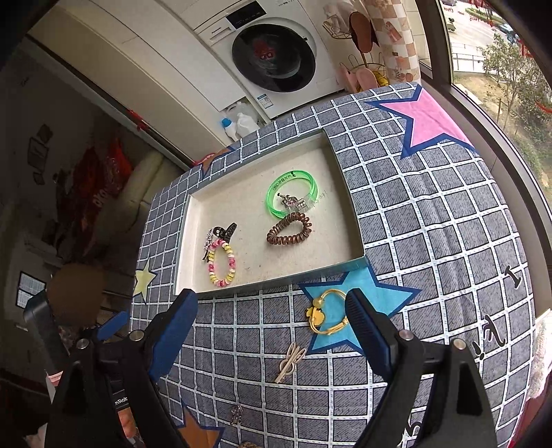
How much farther into the scene does the surface at column 129, row 136 lie than the surface at column 269, row 224? A rough figure will do. 34 inches
Order the surface at column 197, row 356 and the surface at column 378, row 291 by distance to the camera: which is closest? the surface at column 378, row 291
What's the depth to the surface at column 287, row 54? A rough figure will do. 33 inches
distance camera the surface at column 377, row 119
A rough figure will do. 11 inches
I'd like to know the distance between the surface at column 269, row 224 and the surface at column 224, row 368. A rough figure will do. 9 inches
Distance between the surface at column 377, row 119 and the surface at column 129, row 136 please
A rough figure will do. 62 inches
Checking: how far is the surface at column 224, row 368 from my camera right now? A rough figure will do. 10 inches
